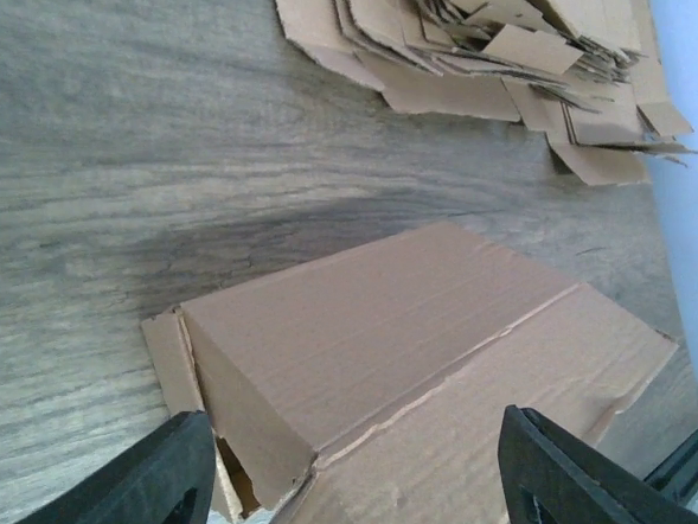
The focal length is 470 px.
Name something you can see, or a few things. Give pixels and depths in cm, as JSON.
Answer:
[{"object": "box", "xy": [421, 358], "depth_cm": 17.3}]

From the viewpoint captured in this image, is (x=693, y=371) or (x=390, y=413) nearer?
(x=390, y=413)

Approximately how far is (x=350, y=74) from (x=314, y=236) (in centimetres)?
10.9

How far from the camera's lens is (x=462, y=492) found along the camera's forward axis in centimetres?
13.0

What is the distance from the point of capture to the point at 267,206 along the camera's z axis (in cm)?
28.0

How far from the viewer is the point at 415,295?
8.38 inches

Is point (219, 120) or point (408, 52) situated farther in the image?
point (408, 52)

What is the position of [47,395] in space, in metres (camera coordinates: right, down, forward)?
(-0.131, 0.058, 0.201)

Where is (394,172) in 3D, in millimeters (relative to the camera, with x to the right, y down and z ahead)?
(34, -67, 347)

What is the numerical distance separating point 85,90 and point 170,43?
5.7 centimetres

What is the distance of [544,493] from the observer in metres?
0.071

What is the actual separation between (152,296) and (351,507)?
0.158 meters

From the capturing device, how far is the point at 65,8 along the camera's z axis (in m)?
0.233

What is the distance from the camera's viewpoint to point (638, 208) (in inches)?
23.26

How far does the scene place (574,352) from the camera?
0.191 m

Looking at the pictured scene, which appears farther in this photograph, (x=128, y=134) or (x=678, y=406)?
(x=678, y=406)

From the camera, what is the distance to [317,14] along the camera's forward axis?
322 millimetres

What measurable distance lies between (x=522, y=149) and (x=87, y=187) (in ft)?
1.254
